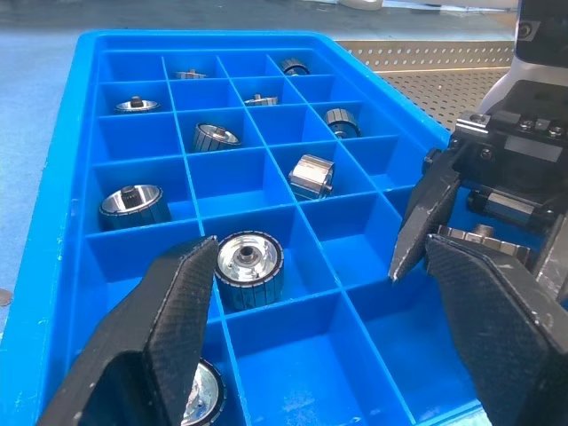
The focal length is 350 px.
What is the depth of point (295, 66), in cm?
34.0
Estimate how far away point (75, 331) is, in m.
0.120
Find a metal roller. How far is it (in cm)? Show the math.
Position in the image: (138, 204)
Opposite edges: (99, 211), (165, 201)
Apparent span = sqrt((165 - 99)^2 + (211 - 201)^2) = 67 px
Physical span: about 3.4 cm
Depth = focal length * physical span / apparent span = 350 * 3.4 / 67 = 17.8 cm
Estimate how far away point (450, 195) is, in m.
0.147
